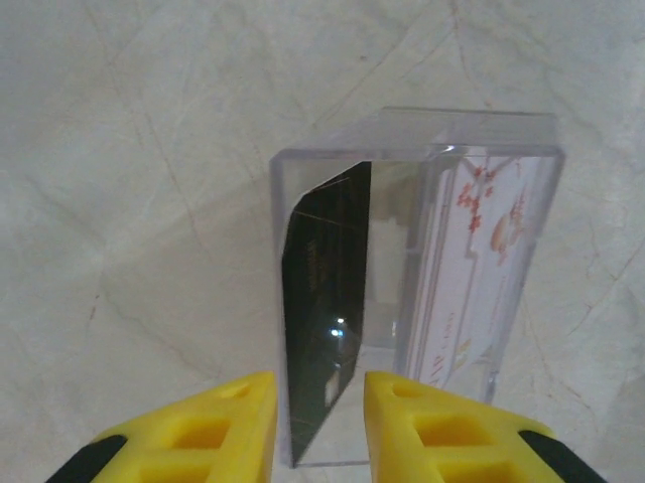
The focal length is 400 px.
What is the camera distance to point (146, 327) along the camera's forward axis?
0.193 meters

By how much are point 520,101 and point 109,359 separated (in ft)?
0.722

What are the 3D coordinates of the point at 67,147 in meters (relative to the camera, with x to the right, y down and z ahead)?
(-0.099, -0.038, 0.156)

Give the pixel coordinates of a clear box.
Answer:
(464, 132)

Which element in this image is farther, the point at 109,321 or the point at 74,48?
the point at 109,321

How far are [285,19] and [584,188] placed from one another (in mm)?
118

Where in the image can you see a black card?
(325, 292)

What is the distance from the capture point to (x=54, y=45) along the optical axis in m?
0.140

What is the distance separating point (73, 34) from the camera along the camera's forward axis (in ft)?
0.450

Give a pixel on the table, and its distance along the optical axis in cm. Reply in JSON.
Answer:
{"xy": [132, 201], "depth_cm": 16.3}

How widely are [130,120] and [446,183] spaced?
0.117 m

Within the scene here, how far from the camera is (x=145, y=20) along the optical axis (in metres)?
0.132

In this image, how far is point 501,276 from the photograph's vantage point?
0.151 metres

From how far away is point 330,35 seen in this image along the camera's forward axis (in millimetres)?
128

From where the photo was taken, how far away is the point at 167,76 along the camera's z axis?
5.49 inches

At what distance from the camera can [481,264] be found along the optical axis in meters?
0.140

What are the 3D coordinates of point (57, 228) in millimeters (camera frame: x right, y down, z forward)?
(-115, -6, 174)

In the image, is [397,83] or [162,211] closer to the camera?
[397,83]

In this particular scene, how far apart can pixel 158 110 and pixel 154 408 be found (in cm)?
16.2
